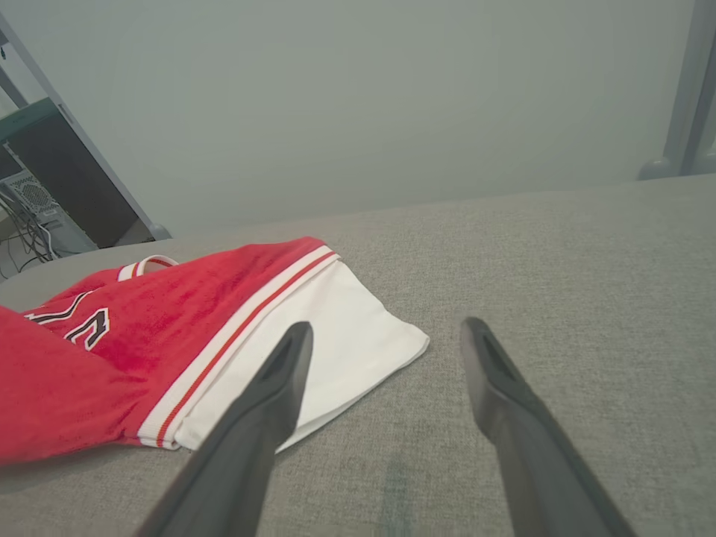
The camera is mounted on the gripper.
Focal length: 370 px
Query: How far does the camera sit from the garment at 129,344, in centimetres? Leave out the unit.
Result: 22.1
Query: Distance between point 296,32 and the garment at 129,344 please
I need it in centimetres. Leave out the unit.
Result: 43.9
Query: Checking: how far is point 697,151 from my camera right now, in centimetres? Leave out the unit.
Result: 46.5
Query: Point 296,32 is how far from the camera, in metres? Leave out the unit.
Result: 0.476
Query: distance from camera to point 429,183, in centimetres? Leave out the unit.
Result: 59.5
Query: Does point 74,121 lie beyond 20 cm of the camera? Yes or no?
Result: Yes
